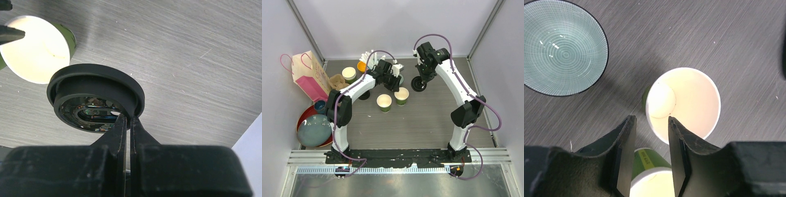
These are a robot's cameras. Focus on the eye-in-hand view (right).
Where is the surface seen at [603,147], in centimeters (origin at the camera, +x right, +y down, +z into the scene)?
(-2.5, 2.3, 7.8)

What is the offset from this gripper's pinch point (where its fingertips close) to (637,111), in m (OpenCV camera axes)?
(-0.028, 0.002, 0.124)

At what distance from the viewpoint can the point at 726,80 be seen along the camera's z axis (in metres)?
0.315

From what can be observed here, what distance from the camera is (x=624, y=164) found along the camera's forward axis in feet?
0.286

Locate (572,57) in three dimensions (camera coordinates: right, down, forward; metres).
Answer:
(-0.120, -0.061, 0.230)

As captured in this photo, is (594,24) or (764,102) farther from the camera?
(764,102)

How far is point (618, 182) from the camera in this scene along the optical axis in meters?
0.075

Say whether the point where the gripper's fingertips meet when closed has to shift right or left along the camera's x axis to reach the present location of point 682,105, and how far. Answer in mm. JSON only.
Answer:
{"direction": "right", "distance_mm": 46}

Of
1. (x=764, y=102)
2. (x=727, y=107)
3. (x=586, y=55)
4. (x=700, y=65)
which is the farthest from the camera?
(x=764, y=102)

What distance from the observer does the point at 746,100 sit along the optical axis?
1.085 ft

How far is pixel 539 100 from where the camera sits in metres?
0.235

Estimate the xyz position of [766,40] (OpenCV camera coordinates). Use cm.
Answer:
(23.4, -12.4, 33.4)

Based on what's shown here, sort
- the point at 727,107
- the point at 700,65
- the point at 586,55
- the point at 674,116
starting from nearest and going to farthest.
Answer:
the point at 586,55 → the point at 674,116 → the point at 700,65 → the point at 727,107

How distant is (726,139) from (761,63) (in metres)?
0.175

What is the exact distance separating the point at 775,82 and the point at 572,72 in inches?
15.74

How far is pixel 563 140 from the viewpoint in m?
0.247

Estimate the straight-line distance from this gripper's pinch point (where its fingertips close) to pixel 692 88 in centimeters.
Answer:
9.1

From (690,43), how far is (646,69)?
0.094 m

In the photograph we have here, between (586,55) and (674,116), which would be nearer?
(586,55)

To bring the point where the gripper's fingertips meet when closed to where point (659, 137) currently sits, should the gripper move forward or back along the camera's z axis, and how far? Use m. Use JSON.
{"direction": "forward", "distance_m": 0.019}

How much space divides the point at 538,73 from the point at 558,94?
0.150ft

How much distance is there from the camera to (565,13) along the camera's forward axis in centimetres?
19.6

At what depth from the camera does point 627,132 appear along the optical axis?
102mm

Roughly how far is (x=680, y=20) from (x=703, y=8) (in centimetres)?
5.3

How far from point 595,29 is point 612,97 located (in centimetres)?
10.5

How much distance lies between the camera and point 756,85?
33.5 cm

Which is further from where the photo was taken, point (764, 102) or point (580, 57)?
point (764, 102)
